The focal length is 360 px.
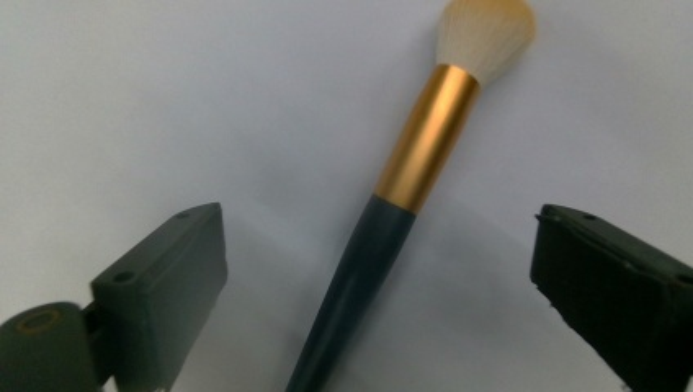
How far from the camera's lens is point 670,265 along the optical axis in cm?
6.1

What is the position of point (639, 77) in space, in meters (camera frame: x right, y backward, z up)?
(0.109, -0.131, 0.044)

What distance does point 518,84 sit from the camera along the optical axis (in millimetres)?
129

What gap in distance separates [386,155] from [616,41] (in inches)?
3.76

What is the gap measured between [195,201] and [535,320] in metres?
0.13

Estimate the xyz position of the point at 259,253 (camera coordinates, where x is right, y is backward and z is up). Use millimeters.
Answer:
(-31, -128, -21)

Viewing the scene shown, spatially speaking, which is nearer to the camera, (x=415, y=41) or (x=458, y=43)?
(x=458, y=43)

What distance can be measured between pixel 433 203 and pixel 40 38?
151mm

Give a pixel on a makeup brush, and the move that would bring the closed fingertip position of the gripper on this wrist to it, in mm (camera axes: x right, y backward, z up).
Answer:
[409, 187], offset (11, -1, 9)

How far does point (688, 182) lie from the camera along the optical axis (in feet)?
0.43

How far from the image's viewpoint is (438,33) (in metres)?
0.11

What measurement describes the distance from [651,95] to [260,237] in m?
0.15

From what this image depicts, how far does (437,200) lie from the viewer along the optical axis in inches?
5.11

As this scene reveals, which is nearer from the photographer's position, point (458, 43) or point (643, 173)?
point (458, 43)

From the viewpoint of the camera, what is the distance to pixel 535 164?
130 mm

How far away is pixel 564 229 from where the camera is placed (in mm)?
79

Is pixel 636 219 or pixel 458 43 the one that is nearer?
pixel 458 43

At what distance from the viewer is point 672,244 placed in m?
0.13
